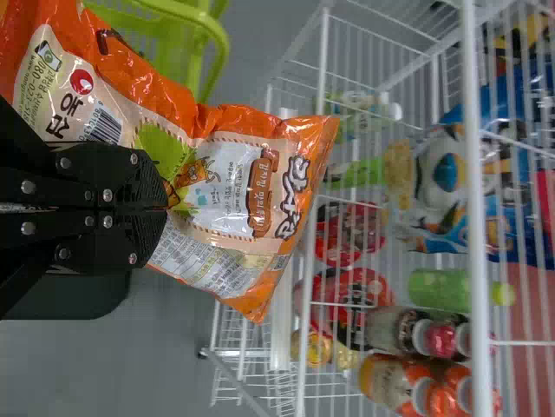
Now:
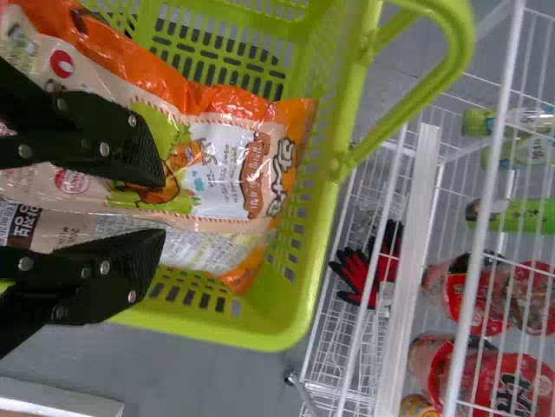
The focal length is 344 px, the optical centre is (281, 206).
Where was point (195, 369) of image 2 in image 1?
[106, 365]
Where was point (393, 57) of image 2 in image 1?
[259, 54]
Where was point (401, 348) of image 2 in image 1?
[286, 295]
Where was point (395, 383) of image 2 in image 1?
[284, 322]
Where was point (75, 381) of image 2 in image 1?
out of view
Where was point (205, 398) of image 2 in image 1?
[120, 390]
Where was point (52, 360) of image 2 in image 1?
out of view
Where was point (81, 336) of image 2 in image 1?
out of view
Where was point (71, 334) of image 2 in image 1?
out of view
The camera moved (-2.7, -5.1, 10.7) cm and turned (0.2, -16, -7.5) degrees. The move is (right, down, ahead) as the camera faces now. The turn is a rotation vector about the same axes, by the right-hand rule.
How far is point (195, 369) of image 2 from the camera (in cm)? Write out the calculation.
In image 1: (106, 365)
Lens distortion: small
With the camera's turn undone = (106, 365) rotated by (-0.2, 16, 7.5) degrees = (197, 335)
Shift in y = 335 - 369 = -34 px
Pixels from centre = 335 - 206 = 129 px
Depth = (focal length × move down - pixels from centre × move ahead) / shift = (344 × (-5.1) - 129 × 10.7) / (-34) = (-1754.4 - 1380.3) / (-34) = -3134.7 / (-34) = 92.2 cm
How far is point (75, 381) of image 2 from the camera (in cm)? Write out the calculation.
In image 1: out of view, so can't triangulate
Estimated depth ≈ 85.8 cm
